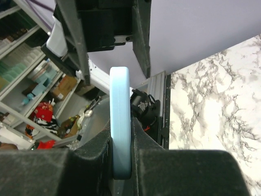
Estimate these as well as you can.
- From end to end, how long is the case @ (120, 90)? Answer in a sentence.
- Physically, the case @ (120, 90) is about 7 cm in length.
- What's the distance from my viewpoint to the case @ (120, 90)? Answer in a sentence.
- The camera is separated from the case @ (120, 90) by 10 cm.
